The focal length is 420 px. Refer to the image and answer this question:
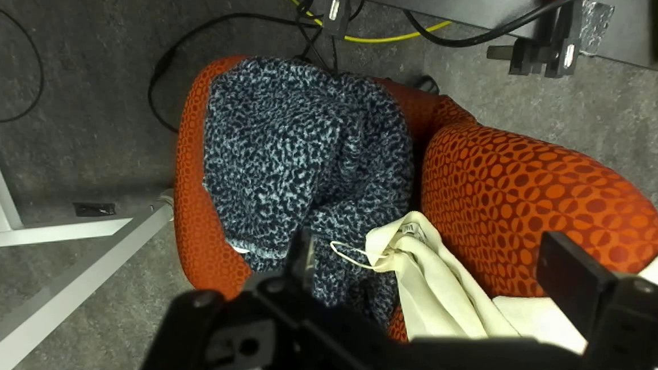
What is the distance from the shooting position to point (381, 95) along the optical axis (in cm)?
59.1

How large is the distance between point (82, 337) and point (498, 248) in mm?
1670

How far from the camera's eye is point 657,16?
15.95 inches

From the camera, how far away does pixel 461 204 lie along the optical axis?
1.429 ft

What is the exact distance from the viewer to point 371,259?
594mm

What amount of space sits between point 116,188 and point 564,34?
134.3cm

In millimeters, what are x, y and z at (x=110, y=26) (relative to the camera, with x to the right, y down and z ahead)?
(-611, -445, 1197)

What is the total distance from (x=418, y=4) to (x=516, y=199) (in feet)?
0.724

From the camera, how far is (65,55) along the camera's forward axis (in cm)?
123.4

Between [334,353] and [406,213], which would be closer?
[334,353]

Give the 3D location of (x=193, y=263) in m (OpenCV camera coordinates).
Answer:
(-0.268, 0.155, 0.835)

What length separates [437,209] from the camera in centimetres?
52.2

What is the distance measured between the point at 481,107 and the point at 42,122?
4.333 feet

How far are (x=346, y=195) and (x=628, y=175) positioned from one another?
1.064 meters

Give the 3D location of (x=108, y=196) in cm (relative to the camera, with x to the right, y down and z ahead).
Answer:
(-71.6, 3.6, 137.8)

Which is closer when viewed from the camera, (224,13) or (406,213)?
(406,213)

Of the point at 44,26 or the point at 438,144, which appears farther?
the point at 44,26

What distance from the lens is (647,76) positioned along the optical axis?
112.1cm

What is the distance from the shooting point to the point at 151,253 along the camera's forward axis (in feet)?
4.673

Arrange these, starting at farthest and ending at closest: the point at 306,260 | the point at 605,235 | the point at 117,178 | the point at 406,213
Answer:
the point at 117,178 → the point at 406,213 → the point at 605,235 → the point at 306,260

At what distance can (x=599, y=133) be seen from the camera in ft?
3.878

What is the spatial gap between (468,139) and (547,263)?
305 millimetres

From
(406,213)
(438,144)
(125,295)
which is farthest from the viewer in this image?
(125,295)
